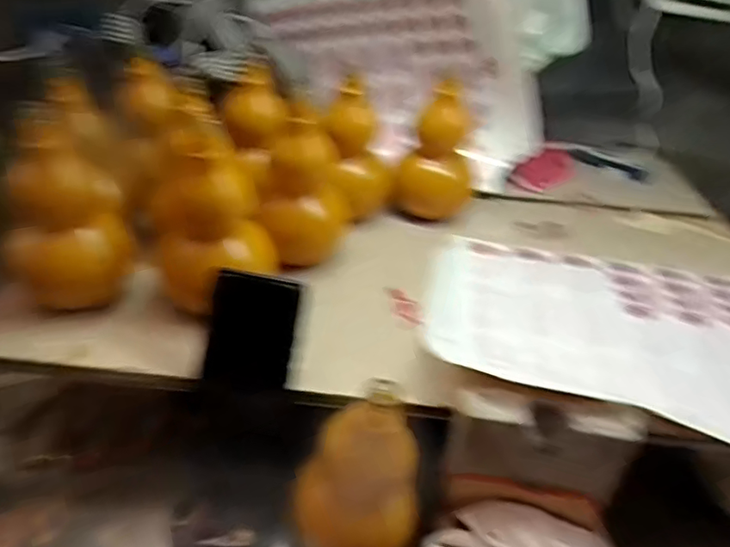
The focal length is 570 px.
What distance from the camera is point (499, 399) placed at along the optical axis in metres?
0.428

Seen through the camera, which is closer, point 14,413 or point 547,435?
point 547,435

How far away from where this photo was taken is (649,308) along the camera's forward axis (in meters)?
0.579

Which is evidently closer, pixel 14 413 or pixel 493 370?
pixel 493 370

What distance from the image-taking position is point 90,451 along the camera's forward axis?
52.2 centimetres

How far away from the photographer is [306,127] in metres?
0.529

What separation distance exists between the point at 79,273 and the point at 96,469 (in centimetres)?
18.2

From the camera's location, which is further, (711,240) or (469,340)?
(711,240)

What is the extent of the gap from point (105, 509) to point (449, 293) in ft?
1.219

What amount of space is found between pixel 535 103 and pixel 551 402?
1.381ft

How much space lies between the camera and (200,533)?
0.468 m

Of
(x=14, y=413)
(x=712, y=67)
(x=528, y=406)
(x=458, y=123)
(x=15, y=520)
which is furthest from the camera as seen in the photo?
(x=712, y=67)

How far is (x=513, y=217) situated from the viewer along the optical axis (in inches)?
29.11

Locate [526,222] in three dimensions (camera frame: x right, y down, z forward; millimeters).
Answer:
(203, -65, 725)

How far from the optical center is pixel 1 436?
1.760 ft

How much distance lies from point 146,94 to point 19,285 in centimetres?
24.2

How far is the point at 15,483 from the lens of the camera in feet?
1.622

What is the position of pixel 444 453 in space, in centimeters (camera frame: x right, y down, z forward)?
(6.3, 14.4, 45.7)

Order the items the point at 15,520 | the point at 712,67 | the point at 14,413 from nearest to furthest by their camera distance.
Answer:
the point at 15,520
the point at 14,413
the point at 712,67

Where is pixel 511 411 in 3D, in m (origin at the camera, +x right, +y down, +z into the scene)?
(0.109, 0.102, 0.426)

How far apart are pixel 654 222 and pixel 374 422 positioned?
51.3 cm

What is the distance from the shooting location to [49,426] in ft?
1.791

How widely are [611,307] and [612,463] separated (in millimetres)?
195
